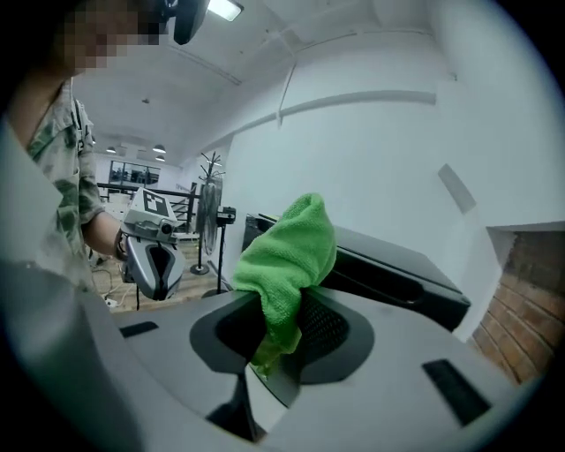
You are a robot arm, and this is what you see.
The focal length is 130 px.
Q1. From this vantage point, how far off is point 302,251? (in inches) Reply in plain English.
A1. The depth is 3.8 inches.

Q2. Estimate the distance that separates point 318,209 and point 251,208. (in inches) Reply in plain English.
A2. roughly 51.3 inches

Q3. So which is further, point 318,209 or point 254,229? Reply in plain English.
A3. It would be point 254,229.

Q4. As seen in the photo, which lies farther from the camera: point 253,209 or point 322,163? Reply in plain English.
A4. My answer is point 253,209.

